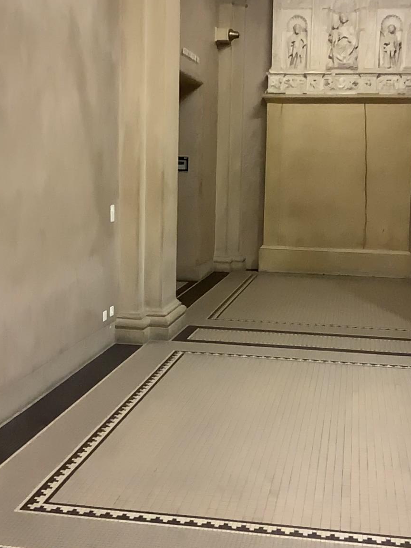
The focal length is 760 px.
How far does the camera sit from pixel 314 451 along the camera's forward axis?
4.28m

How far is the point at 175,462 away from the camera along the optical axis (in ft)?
13.6

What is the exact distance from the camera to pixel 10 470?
4000mm

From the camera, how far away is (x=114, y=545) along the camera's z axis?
3.29m

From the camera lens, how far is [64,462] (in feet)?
13.5

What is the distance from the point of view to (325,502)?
368 centimetres
